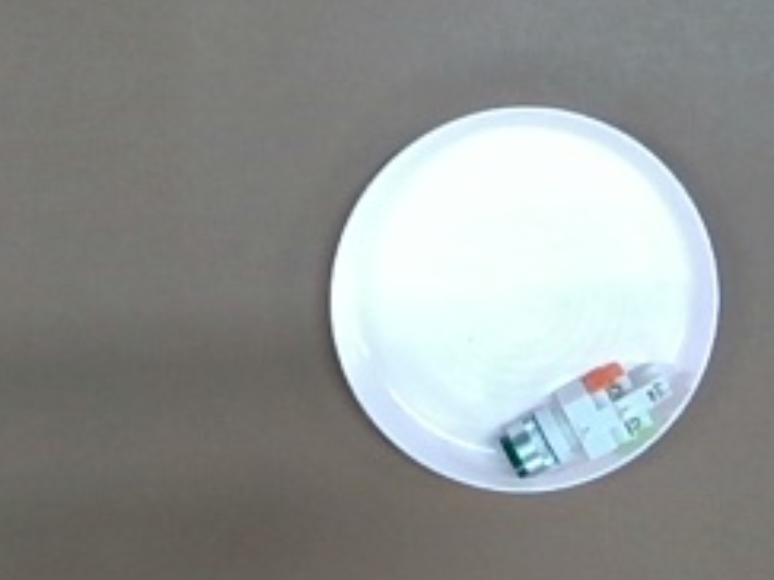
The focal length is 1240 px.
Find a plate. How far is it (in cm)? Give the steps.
Pixel: (523, 253)
Edge pixels: (332, 301), (718, 301)
Apparent span = 718 - 332 = 386 px
True span ≈ 18.4 cm
Depth = focal length × true span / apparent span = 1240 × 18.4 / 386 = 59.1 cm
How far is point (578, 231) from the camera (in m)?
0.594
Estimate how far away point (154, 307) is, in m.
0.609
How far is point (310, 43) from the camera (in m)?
0.594
